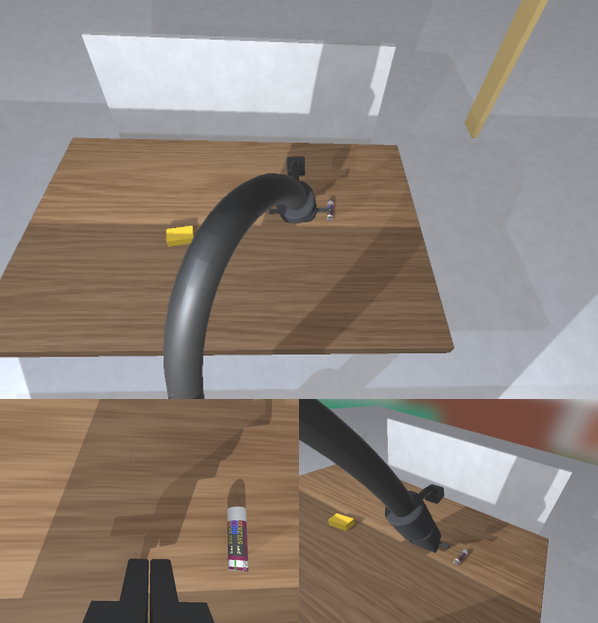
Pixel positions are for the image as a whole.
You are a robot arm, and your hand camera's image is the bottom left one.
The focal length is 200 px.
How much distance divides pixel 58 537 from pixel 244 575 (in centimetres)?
15.0

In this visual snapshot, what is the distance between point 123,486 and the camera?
0.544ft

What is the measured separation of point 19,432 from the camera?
16.8cm

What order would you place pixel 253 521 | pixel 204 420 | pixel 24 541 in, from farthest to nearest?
pixel 204 420 → pixel 253 521 → pixel 24 541

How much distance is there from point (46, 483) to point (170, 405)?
0.136m

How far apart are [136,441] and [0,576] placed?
15.0 cm

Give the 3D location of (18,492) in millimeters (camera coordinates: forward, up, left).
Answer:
(155, 14, 104)

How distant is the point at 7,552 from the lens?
143mm

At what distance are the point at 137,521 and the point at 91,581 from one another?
0.058 metres

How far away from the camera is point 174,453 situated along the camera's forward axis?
0.179 meters

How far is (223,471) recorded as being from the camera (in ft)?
0.590

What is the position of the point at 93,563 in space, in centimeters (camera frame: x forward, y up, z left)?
(14.8, -4.0, 4.2)

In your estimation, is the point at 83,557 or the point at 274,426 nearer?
the point at 83,557

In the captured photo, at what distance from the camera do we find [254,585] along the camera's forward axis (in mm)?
157

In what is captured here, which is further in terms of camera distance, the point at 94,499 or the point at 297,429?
the point at 297,429

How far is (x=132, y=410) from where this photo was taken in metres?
0.186

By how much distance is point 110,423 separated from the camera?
0.590ft
